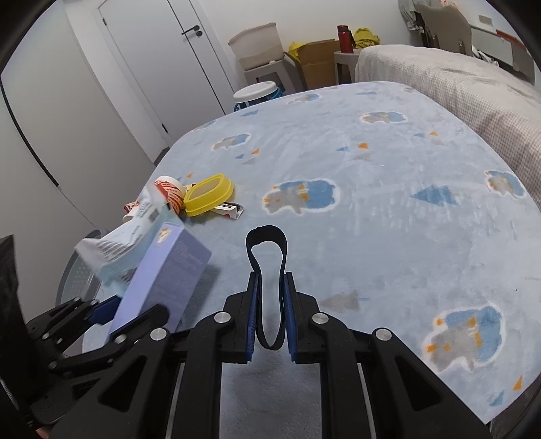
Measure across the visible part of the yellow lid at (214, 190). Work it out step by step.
True size ≈ 6.8 cm
Endpoints: (184, 206), (231, 182)
Apparent size = √((231 - 184)² + (206 - 182)²) = 53 px
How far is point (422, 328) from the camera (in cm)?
10.9
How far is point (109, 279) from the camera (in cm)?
12.9
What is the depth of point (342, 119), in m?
0.320
